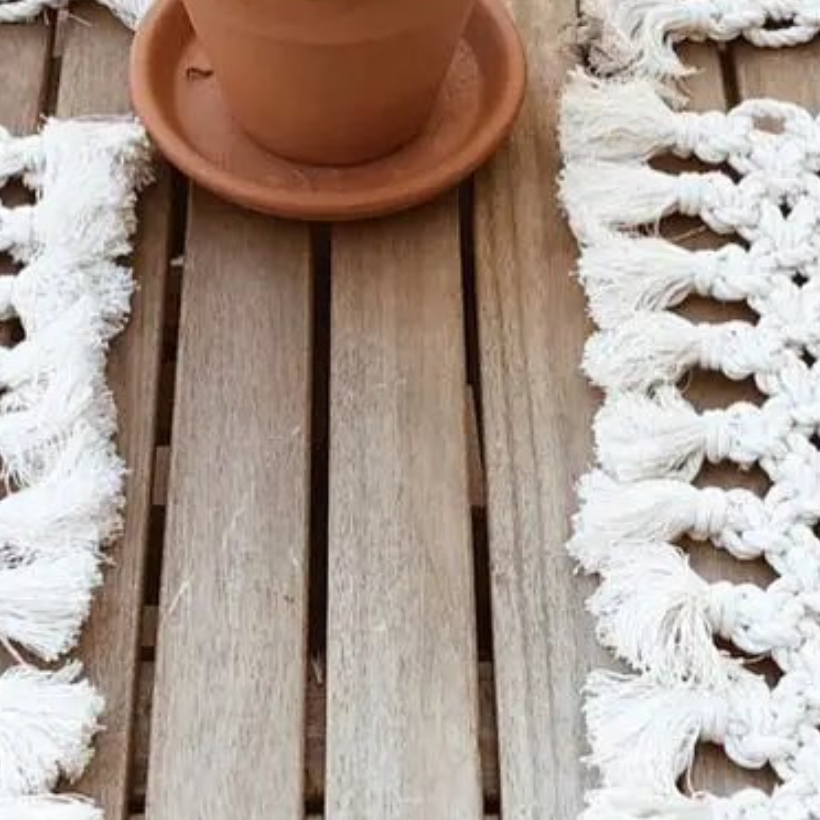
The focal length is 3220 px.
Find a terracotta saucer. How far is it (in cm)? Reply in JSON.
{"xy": [327, 190], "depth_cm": 127.4}
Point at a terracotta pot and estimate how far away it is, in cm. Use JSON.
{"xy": [325, 47], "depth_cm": 121.5}
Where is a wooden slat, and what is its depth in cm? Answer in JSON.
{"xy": [543, 497], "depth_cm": 119.5}
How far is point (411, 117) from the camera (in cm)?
127.6
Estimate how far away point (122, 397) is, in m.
1.23
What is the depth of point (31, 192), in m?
1.29
